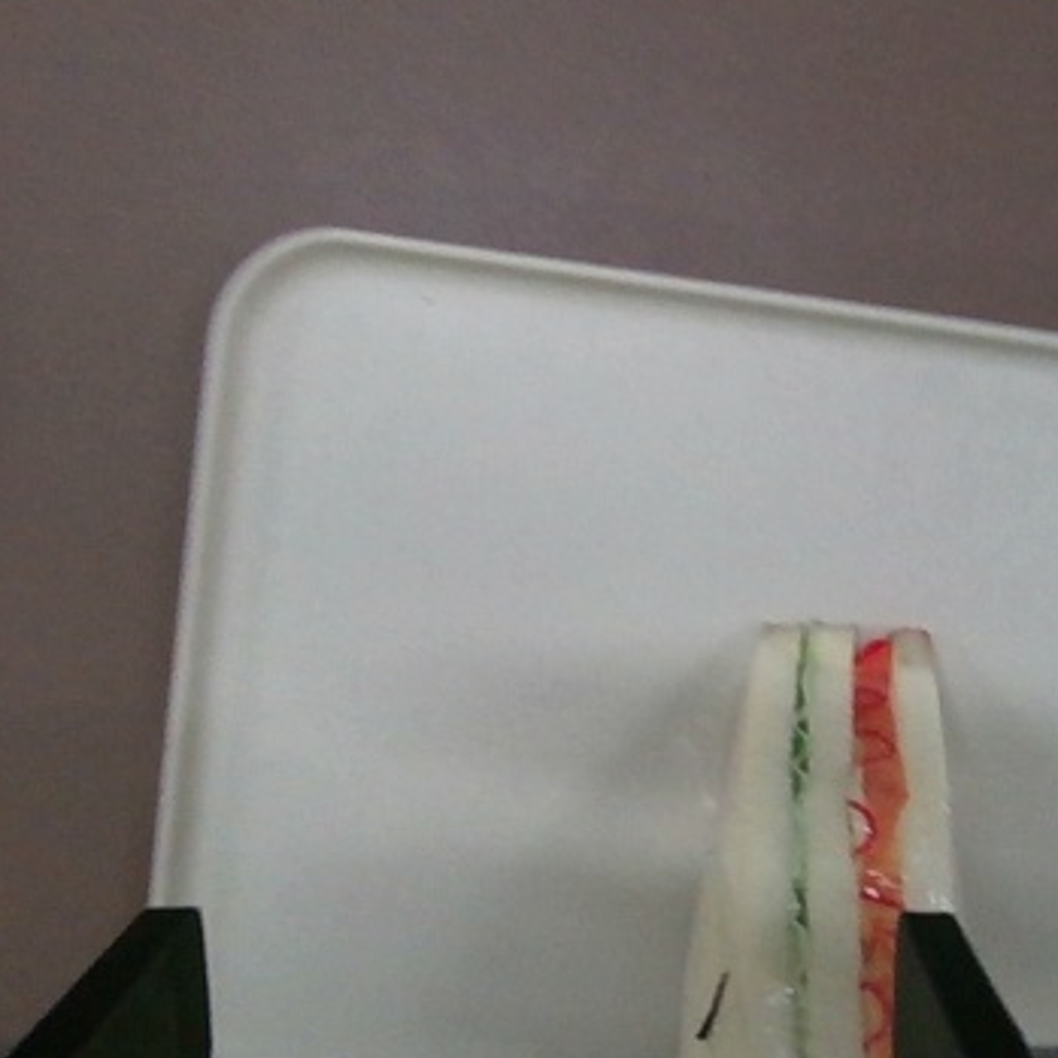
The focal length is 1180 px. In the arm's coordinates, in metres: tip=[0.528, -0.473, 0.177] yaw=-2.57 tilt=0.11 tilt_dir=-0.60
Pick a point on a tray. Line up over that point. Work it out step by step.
Tray: at (459, 629)
Going straight down, the gripper lands at: (628, 698)
Gap right in the picture ≈ -0.048 m
Gap up in the picture ≈ 0.020 m
Picture right, in the arm's axes = (cos(yaw), sin(yaw)) = (cos(-2.57), sin(-2.57)) = (-0.841, -0.541)
Picture up, in the arm's axes = (-sin(yaw), cos(yaw)) = (0.541, -0.841)
Move = gap right * picture right + gap up * picture up = -0.048 * (-0.841, -0.541) + 0.020 * (0.541, -0.841) = (0.051, 0.009) m
Goal = tip + move = (0.528, -0.473) + (0.051, 0.009) = (0.579, -0.464) m
Length of the move = sqrt(0.051^2 + 0.009^2) = 0.052 m
Lined up to begin with (within 0.02 m)? 0.052 >= 0.02, so no
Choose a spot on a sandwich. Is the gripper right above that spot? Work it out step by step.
Sandwich: at (832, 917)
Going straight down, the gripper lands at: (628, 698)
Gap right in the picture ≈ 0.052 m
Gap up in the picture ≈ -0.048 m
Picture right, in the arm's axes = (cos(yaw), sin(yaw)) = (cos(-2.57), sin(-2.57)) = (-0.841, -0.541)
Picture up, in the arm's axes = (-sin(yaw), cos(yaw)) = (0.541, -0.841)
Move = gap right * picture right + gap up * picture up = 0.052 * (-0.841, -0.541) + (-0.048) * (0.541, -0.841) = (-0.070, 0.012) m
Goal = tip + move = (0.528, -0.473) + (-0.070, 0.012) = (0.458, -0.461) m
Length of the move = sqrt((-0.070)^2 + 0.012^2) = 0.071 m
Lined up (within 0.02 m)? 0.071 >= 0.02, so no
